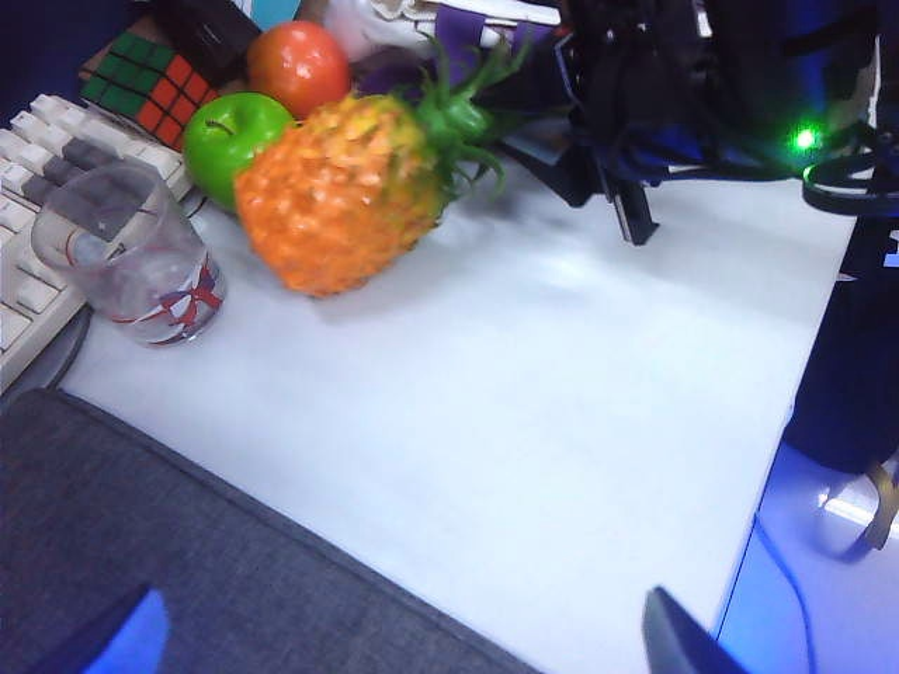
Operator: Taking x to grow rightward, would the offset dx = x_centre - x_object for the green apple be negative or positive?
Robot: Positive.
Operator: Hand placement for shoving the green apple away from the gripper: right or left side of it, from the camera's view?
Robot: Right.
